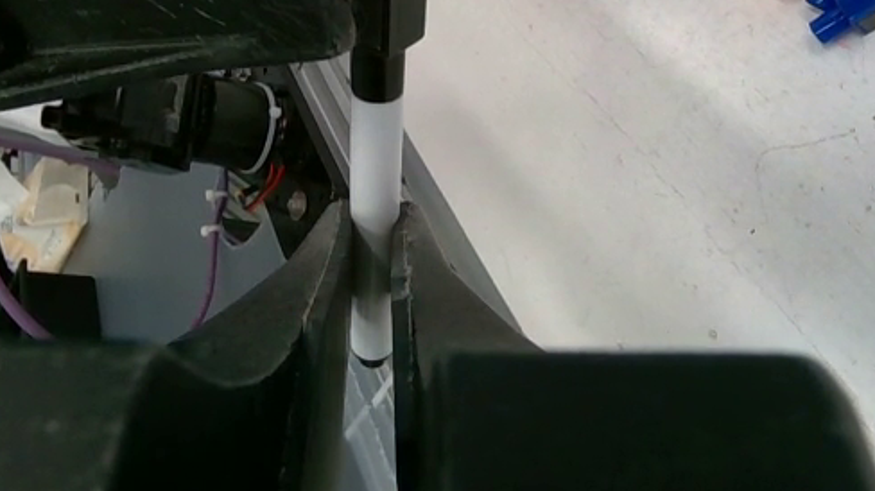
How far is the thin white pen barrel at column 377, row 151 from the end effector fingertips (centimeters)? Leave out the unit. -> 3.3
